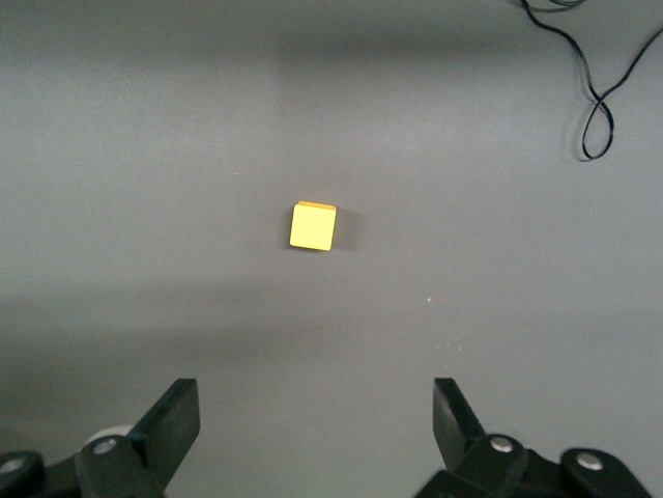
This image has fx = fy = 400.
Q: Jaw opening for the yellow block, in cm?
A: That'd be about 5.0 cm.
